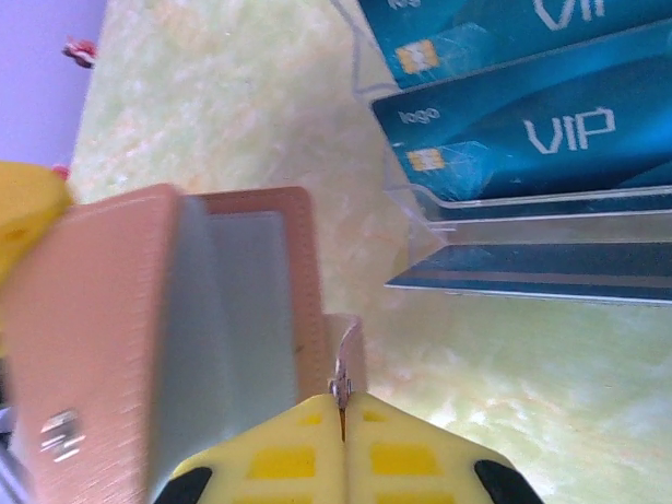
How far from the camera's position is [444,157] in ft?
0.453

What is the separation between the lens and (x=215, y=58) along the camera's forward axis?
33.1 cm

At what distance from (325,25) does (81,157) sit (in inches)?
13.89

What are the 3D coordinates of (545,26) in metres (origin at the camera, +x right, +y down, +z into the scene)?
(0.052, -0.056, 0.104)

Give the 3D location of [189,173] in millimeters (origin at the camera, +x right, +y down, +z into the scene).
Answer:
(-112, -60, 325)

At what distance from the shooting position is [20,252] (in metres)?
0.111

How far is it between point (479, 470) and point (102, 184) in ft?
1.491

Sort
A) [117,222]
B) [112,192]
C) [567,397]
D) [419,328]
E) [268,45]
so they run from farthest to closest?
1. [112,192]
2. [268,45]
3. [419,328]
4. [567,397]
5. [117,222]

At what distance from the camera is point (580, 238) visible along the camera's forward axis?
154 millimetres

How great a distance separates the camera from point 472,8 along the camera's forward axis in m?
0.108

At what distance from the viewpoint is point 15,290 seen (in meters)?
0.107

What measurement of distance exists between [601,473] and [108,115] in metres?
0.497

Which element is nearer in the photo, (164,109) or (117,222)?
(117,222)

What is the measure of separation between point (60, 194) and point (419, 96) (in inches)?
4.12

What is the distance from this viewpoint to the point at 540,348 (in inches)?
6.16

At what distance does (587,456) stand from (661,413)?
27 mm

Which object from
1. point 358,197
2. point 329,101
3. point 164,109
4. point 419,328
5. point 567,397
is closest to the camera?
point 567,397

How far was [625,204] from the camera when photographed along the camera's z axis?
4.85 inches

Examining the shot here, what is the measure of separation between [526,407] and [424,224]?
0.085 metres

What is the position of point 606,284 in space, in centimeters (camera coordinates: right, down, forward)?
(7.0, 0.9, 11.0)

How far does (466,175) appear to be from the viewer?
0.140 meters

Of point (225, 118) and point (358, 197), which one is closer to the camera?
point (358, 197)
